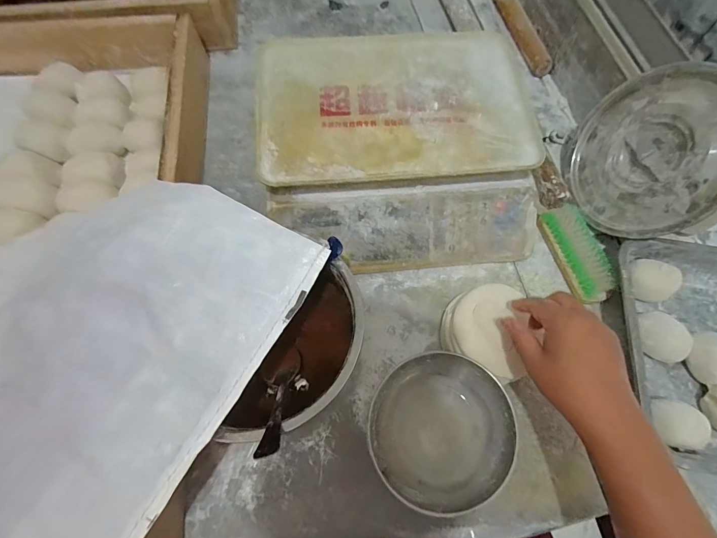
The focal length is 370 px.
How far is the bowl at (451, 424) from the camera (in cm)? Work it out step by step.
Edges: (442, 351), (442, 517)
True span ~ 17.2 cm
Apparent span = 517 - 351 = 166 px
Distance = focal length * true span / apparent span = 370 * 17.2 / 166 = 38.3 cm
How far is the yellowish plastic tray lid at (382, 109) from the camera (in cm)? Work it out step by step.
Edges: (255, 120), (532, 108)
True span ~ 34.4 cm
Apparent span = sqrt((532 - 255)**2 + (120 - 108)**2) = 277 px
Distance = focal length * true span / apparent span = 370 * 34.4 / 277 = 45.9 cm
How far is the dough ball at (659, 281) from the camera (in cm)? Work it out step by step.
Edges: (628, 279), (683, 279)
True span ~ 6.8 cm
Apparent span = 683 - 628 = 55 px
Distance = focal length * true span / apparent span = 370 * 6.8 / 55 = 45.7 cm
